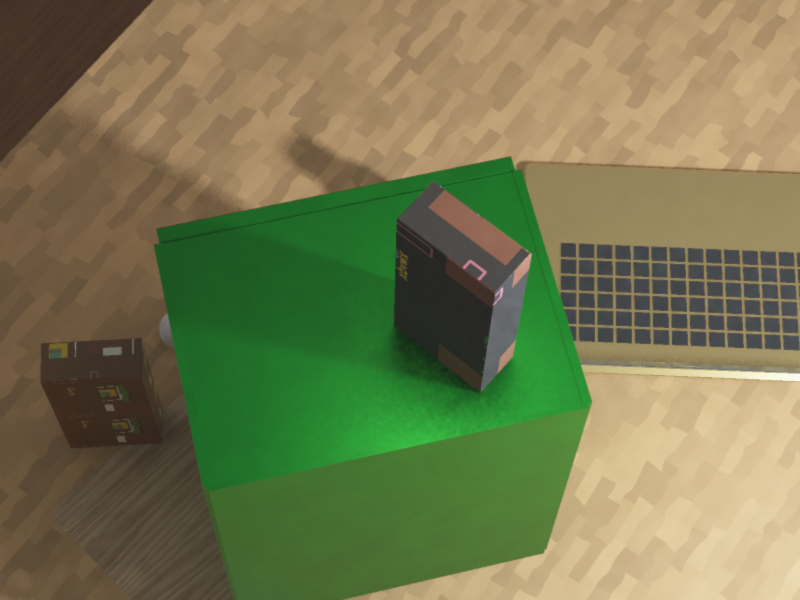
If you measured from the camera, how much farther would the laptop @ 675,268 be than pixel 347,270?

approximately 0.43m

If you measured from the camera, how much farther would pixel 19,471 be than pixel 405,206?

approximately 0.32m

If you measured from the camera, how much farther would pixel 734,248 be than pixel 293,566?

approximately 0.29m

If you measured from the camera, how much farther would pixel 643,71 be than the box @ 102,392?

approximately 0.32m

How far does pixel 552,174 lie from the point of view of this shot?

approximately 1.88m

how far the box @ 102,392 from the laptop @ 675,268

approximately 0.61m

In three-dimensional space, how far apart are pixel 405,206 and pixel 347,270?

approximately 0.07m

